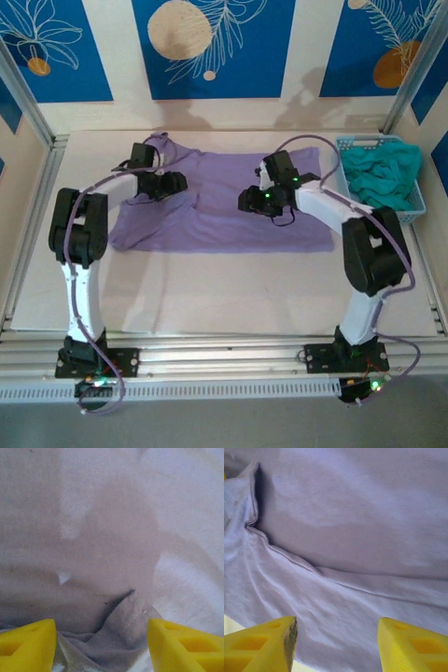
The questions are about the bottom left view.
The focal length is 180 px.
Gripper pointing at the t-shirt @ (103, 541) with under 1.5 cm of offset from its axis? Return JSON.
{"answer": false}
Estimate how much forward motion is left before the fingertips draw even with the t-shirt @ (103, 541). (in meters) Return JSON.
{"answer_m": 0.045}
